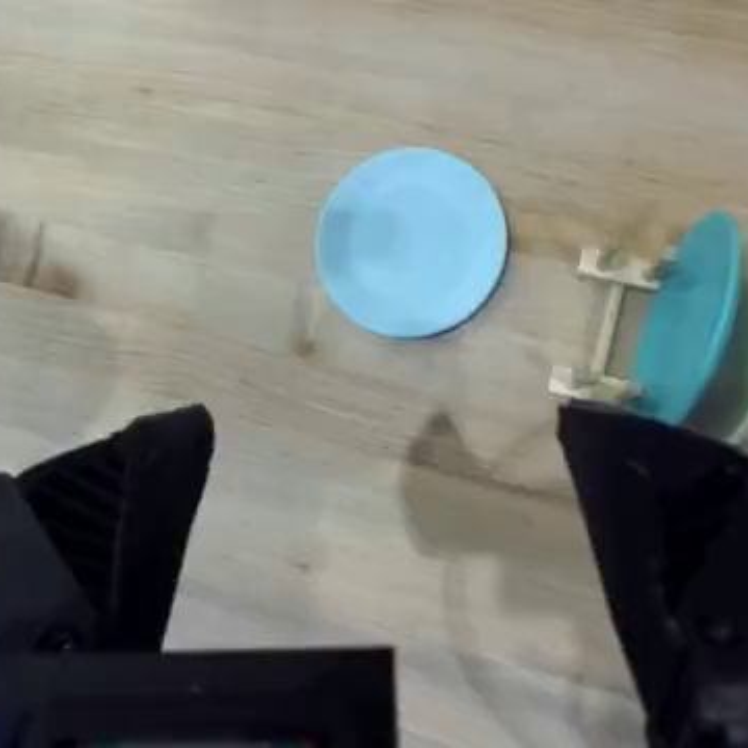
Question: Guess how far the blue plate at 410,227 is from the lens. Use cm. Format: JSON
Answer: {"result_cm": 45.3}

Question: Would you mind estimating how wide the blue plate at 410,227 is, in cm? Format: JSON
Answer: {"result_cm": 11.3}

